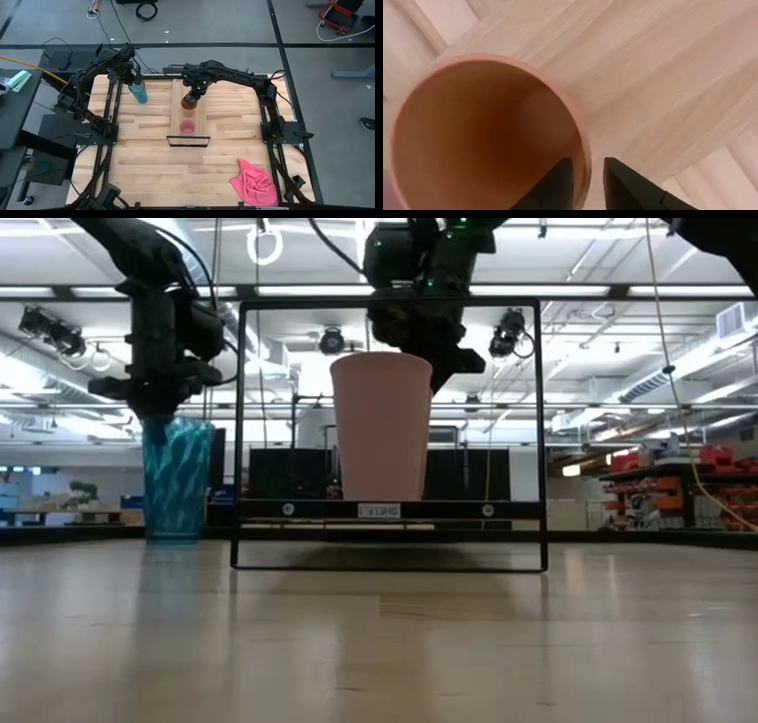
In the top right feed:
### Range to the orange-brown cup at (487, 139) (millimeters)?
Roughly 173 millimeters

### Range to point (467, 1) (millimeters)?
Roughly 273 millimeters

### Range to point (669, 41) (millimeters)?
Roughly 213 millimeters

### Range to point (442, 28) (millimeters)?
Roughly 278 millimeters

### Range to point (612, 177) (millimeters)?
Roughly 89 millimeters

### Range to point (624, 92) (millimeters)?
Roughly 221 millimeters

